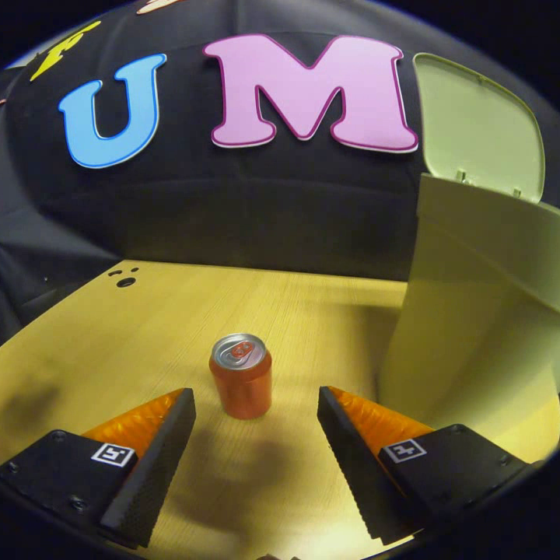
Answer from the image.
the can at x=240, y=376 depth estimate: 0.224 metres
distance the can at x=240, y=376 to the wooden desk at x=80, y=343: 0.384 metres
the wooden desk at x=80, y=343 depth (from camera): 0.406 metres
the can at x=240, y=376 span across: 0.057 metres
